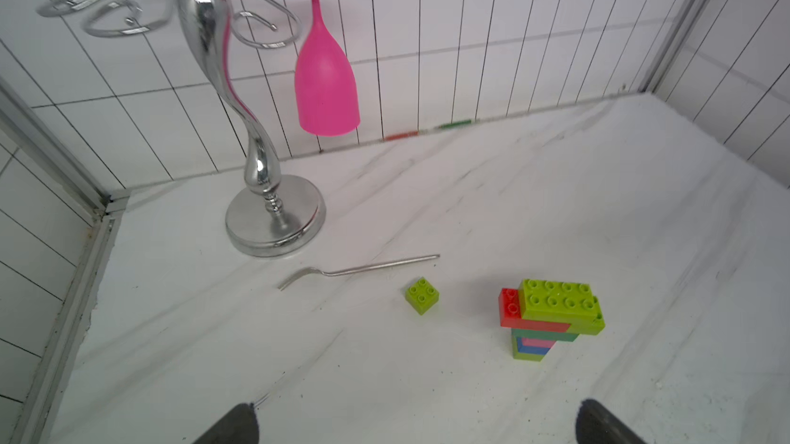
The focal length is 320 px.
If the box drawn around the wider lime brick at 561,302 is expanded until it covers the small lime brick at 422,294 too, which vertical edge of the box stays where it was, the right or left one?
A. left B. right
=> B. right
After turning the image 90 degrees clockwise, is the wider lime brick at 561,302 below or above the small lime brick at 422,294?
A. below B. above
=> A. below
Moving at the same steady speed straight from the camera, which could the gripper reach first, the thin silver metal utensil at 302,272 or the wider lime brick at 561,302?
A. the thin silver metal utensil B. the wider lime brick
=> B. the wider lime brick
